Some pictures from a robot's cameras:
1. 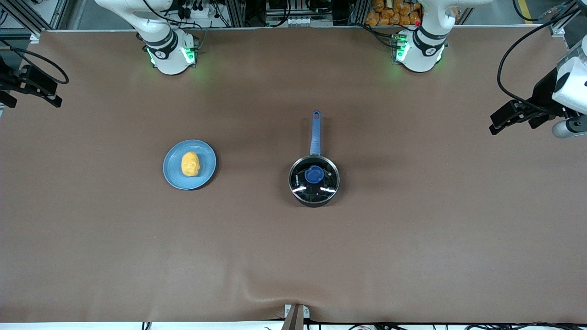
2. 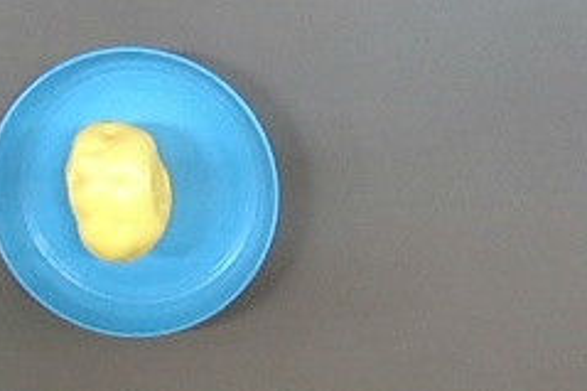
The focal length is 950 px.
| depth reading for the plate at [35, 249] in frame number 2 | 65.7 centimetres |
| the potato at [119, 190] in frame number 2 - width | 6.7 centimetres |
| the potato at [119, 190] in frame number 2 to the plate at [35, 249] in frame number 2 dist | 9.8 centimetres |
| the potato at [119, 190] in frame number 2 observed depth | 60.6 centimetres |
